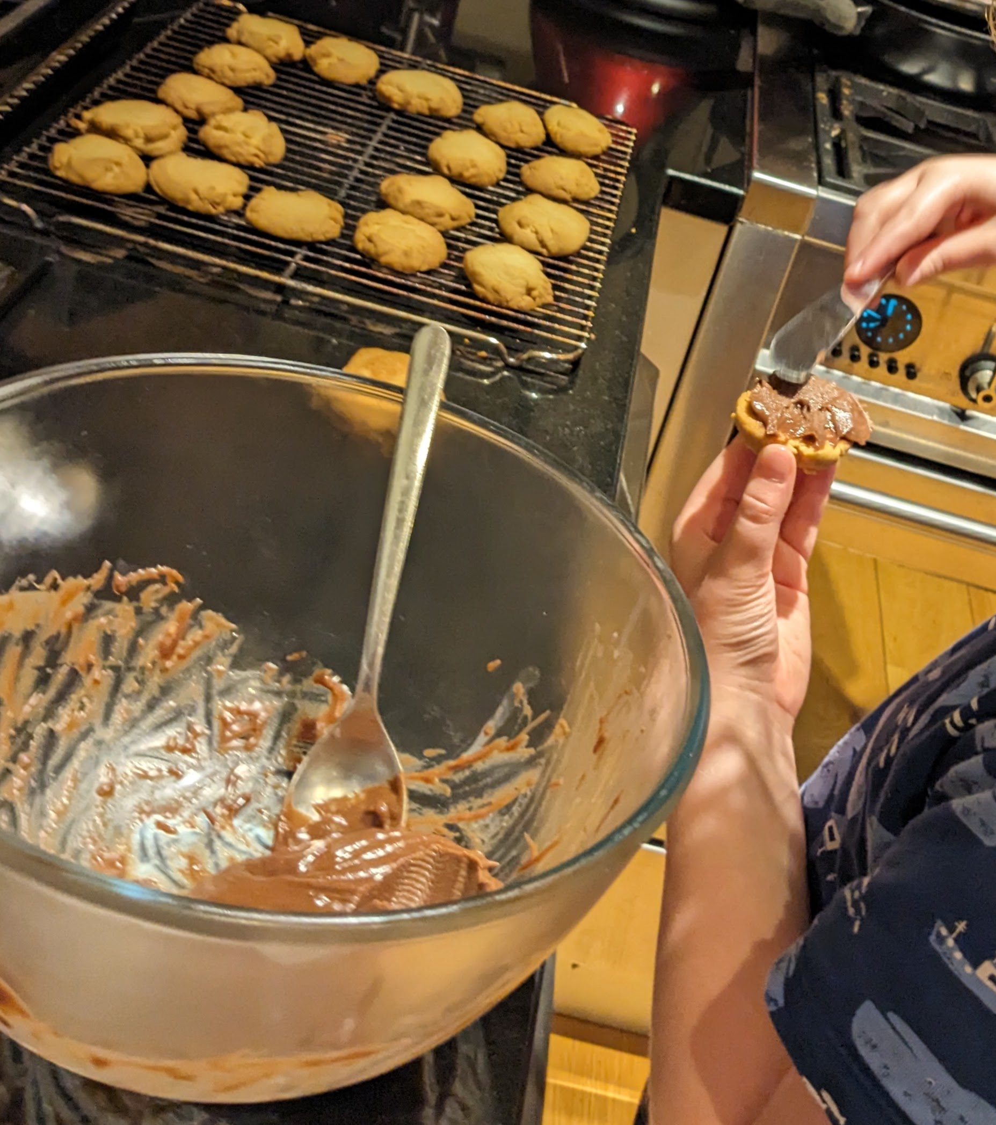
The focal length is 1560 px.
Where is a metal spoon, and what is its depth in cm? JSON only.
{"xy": [364, 725], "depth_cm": 50.2}
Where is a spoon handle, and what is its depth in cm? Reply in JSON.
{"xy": [403, 493], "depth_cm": 49.4}
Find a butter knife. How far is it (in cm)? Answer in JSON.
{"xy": [819, 328], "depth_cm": 71.0}
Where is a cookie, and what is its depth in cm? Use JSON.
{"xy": [802, 420], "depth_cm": 74.7}
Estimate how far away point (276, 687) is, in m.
0.538
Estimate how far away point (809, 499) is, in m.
0.713
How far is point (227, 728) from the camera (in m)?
0.529
